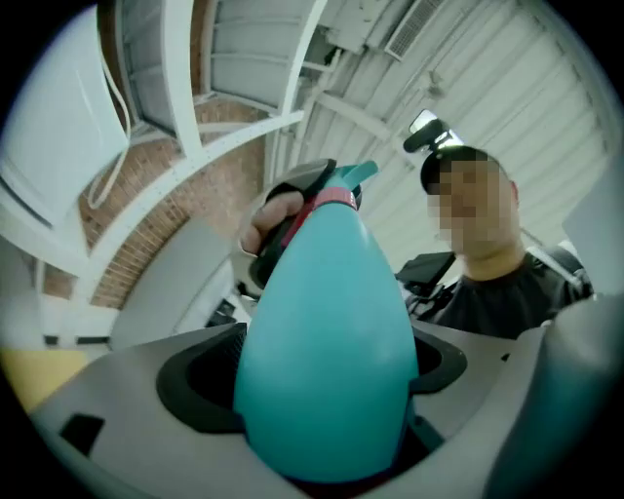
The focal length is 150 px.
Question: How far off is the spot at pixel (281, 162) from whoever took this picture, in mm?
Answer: around 1507 mm

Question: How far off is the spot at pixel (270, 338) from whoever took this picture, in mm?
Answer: around 61 mm

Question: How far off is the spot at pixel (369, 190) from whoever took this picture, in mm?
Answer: around 1706 mm

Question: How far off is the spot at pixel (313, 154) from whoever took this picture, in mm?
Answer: around 1685 mm

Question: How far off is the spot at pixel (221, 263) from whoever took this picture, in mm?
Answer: around 1017 mm

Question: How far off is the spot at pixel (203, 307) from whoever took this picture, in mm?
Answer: around 1006 mm

